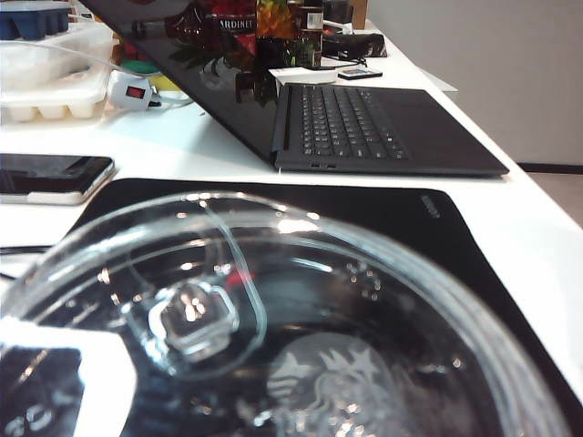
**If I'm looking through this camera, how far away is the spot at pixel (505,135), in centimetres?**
236.8 centimetres

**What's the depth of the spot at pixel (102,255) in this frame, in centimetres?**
25.0 centimetres

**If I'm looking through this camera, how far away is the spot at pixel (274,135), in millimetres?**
433 millimetres

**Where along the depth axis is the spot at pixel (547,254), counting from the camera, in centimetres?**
28.5 centimetres

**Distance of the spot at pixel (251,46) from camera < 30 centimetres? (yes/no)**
no

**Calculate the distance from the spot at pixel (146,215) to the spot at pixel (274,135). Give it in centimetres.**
18.5 centimetres

